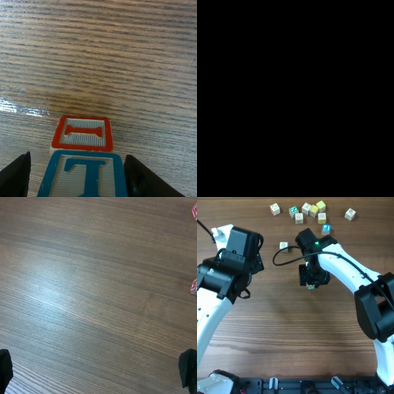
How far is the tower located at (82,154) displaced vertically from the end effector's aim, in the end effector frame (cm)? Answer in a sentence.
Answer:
Aligning the fingers with the tower located at (82,154), as seen in the wrist camera, takes a vertical move of 1.7 centimeters up.
